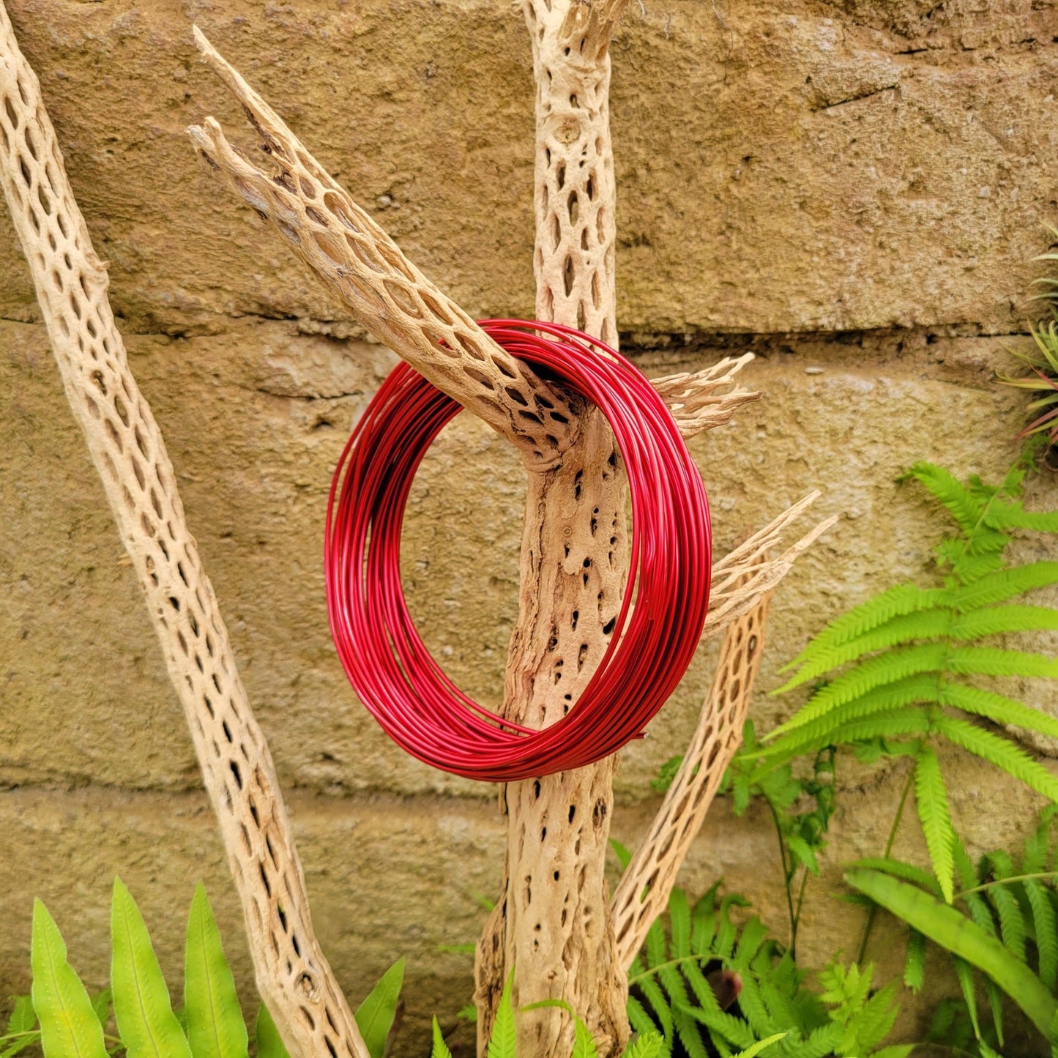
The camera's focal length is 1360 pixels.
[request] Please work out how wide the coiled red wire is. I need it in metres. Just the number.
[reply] 0.104
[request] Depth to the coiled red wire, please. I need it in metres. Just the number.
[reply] 0.300
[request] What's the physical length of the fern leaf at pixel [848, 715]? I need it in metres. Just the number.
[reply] 0.063
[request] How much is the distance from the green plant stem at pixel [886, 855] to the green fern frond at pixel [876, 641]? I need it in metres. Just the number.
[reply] 0.080
